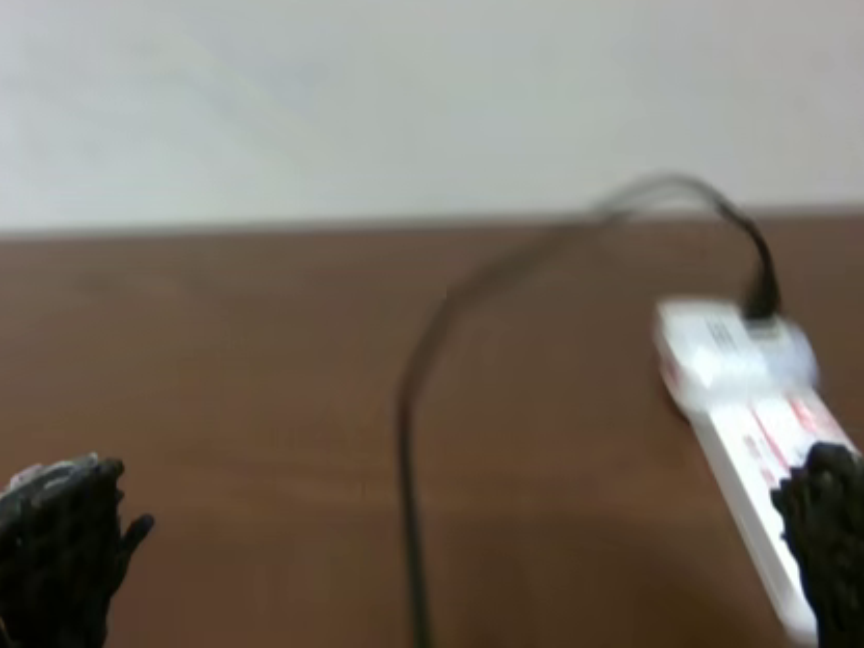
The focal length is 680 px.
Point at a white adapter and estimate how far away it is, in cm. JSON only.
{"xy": [740, 366], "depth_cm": 32.9}
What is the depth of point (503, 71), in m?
0.57
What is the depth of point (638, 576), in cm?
28.5
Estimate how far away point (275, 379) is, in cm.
42.2
